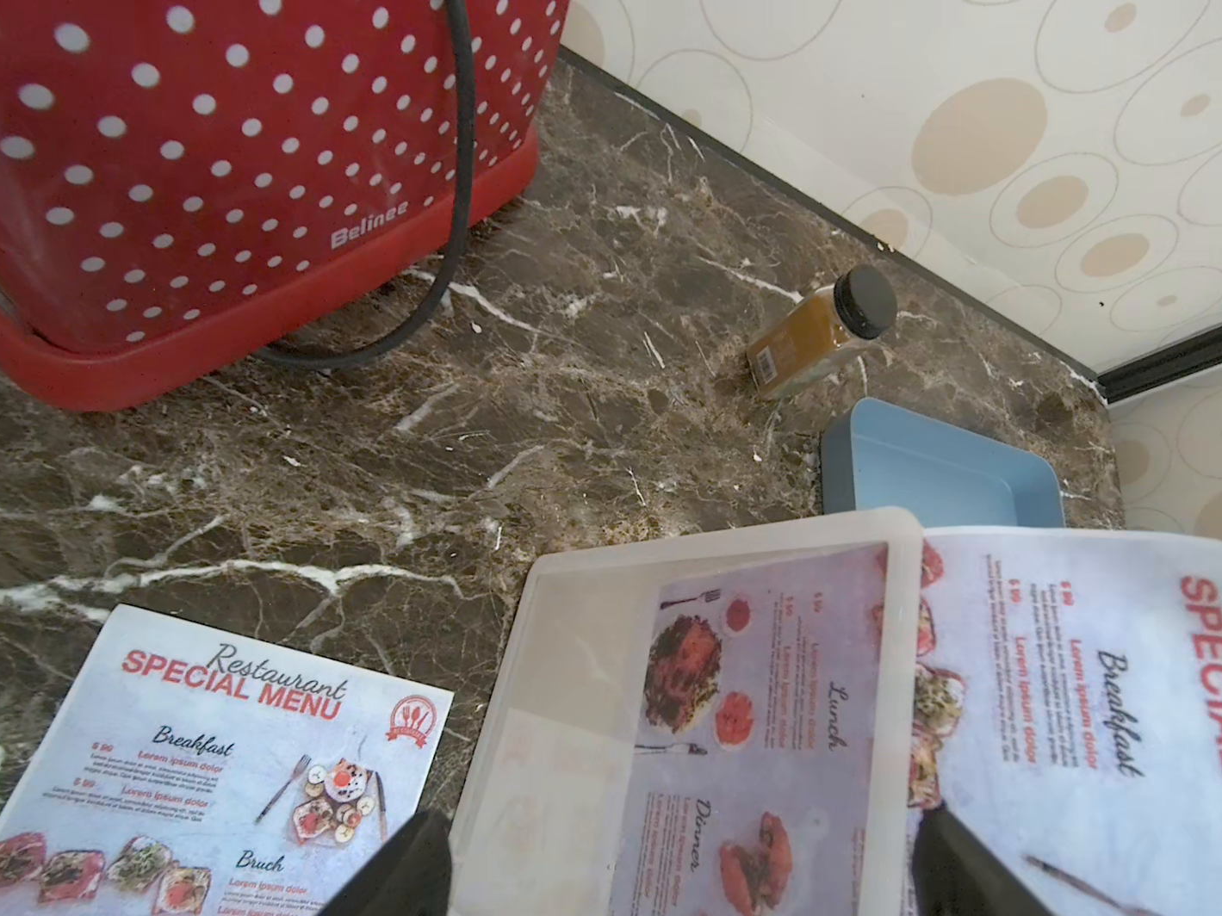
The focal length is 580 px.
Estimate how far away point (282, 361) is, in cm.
28.2
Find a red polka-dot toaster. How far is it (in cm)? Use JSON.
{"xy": [143, 181], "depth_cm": 17.3}
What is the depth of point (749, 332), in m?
0.450
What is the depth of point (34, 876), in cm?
21.2
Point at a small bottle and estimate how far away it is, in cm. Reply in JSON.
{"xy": [849, 313], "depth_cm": 36.0}
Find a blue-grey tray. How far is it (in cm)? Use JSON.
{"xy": [906, 461], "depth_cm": 50.3}
